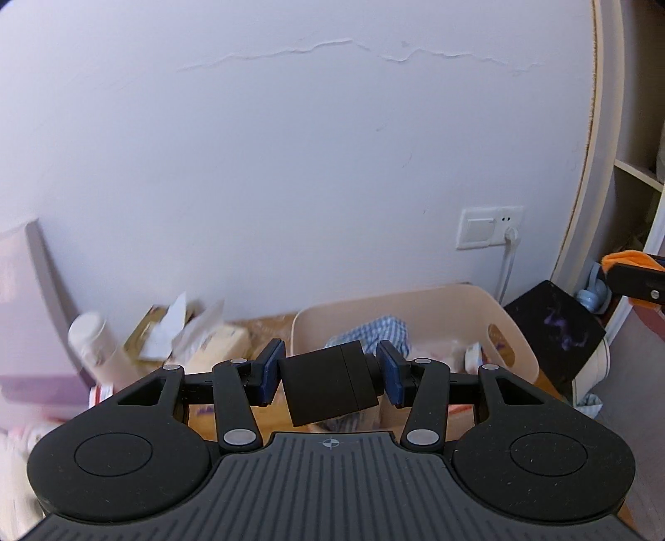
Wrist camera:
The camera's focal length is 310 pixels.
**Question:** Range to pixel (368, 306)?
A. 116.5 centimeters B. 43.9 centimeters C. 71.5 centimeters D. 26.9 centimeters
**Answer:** B

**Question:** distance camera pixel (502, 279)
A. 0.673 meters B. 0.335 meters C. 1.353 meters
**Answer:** A

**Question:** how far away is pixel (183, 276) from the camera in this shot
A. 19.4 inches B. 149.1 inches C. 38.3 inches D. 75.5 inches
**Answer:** A

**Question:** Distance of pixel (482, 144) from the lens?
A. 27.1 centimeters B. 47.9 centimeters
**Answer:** B

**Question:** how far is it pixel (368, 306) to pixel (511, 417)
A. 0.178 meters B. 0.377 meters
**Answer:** B

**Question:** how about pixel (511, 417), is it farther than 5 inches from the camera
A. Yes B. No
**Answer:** B

